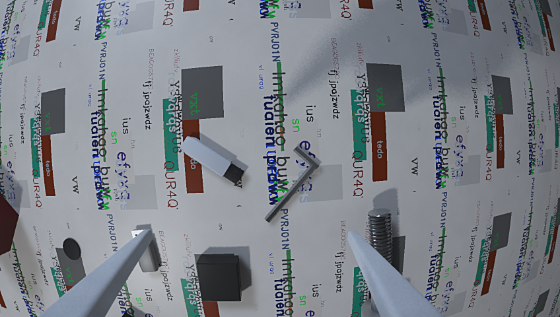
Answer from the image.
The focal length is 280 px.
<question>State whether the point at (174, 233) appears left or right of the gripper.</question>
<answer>To center on the point at (174, 233), the arm must translate left.</answer>
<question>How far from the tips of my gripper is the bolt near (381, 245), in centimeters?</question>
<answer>From the end effector fingertips to the bolt near (381, 245) it is 14.1 centimeters.</answer>
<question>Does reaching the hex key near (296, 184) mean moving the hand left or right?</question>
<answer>The hex key near (296, 184) lies to the gripper's right.</answer>
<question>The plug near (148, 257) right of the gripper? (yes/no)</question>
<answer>no</answer>
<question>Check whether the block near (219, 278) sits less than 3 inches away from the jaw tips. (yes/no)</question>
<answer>no</answer>
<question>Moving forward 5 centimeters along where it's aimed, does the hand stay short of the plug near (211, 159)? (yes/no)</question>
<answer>yes</answer>
